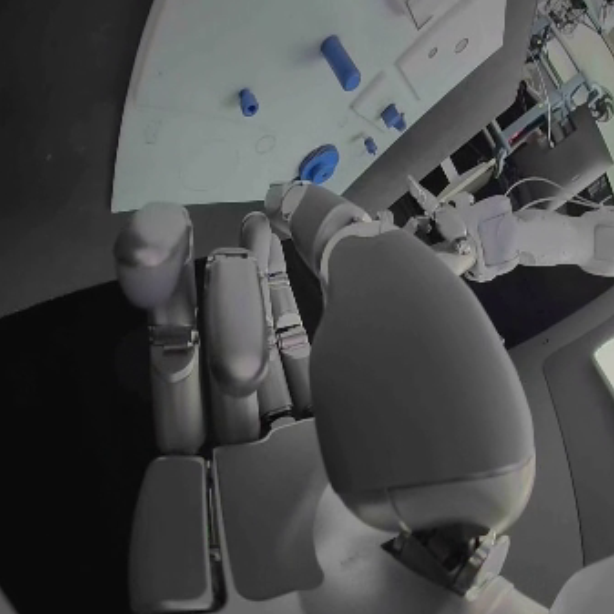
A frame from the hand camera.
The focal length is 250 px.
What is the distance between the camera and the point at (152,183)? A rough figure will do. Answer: About 19 centimeters from the camera.
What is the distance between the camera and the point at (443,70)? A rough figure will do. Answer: About 22 centimeters from the camera.
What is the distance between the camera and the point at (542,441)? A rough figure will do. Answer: About 133 centimeters from the camera.
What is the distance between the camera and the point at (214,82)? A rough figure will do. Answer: About 13 centimeters from the camera.
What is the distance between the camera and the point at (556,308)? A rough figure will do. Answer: About 188 centimeters from the camera.
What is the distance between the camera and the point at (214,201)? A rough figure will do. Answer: About 26 centimeters from the camera.
